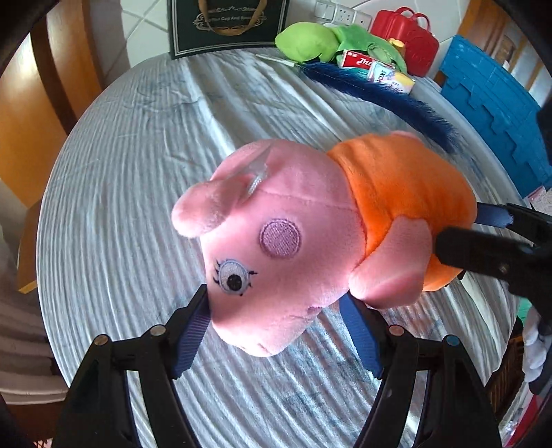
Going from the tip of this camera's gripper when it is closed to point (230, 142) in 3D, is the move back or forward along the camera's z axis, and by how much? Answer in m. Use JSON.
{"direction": "forward", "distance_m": 0.059}

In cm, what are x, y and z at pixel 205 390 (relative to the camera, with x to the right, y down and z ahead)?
(-4.3, 9.8, 10.0)

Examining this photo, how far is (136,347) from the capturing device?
62 millimetres

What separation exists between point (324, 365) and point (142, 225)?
0.547 feet

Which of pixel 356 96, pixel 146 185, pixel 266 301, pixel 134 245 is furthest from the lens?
pixel 356 96

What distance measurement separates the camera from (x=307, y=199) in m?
0.095

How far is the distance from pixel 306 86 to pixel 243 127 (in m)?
0.143

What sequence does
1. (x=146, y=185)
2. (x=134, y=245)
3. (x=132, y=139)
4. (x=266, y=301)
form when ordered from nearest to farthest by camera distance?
(x=266, y=301)
(x=134, y=245)
(x=146, y=185)
(x=132, y=139)

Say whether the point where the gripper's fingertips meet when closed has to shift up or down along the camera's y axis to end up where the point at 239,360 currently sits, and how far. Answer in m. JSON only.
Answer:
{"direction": "down", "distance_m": 0.044}

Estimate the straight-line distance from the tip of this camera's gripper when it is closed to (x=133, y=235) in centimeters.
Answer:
11.5

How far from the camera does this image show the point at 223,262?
9.9 centimetres

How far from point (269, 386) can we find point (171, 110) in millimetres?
298

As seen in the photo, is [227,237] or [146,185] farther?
[146,185]

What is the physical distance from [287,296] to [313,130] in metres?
0.191

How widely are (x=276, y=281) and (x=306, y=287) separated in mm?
14

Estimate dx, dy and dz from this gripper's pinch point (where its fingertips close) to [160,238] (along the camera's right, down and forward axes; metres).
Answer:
(-0.085, -0.030, 0.009)

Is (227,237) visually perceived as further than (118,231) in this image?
No

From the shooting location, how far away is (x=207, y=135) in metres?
0.192

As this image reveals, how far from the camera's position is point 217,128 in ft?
0.649

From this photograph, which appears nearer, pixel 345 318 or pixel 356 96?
pixel 345 318

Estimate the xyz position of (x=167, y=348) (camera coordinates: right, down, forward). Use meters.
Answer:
(-0.041, 0.044, 0.064)

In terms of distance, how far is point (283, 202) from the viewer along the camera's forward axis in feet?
0.314

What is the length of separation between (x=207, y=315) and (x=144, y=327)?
5.9cm

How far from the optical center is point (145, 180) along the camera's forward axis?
16.1cm

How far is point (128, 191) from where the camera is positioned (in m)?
0.154

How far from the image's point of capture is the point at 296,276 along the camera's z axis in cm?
9.4

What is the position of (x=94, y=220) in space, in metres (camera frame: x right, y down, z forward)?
(-0.160, -0.011, 0.137)
